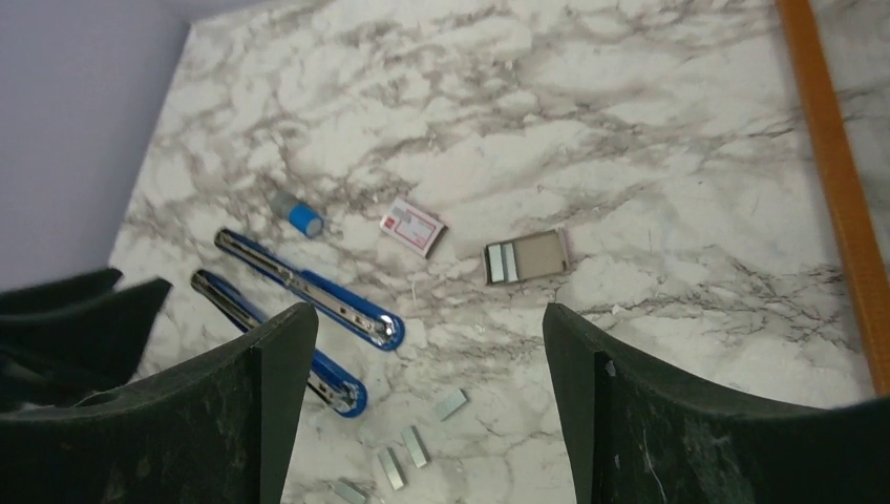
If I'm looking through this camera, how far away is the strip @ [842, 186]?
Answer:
32.0 cm
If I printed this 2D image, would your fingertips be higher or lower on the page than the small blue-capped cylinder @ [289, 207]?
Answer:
lower
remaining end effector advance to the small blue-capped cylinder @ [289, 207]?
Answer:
29.8 cm
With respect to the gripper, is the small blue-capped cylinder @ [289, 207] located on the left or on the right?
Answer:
left
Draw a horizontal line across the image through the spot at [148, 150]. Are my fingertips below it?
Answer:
yes
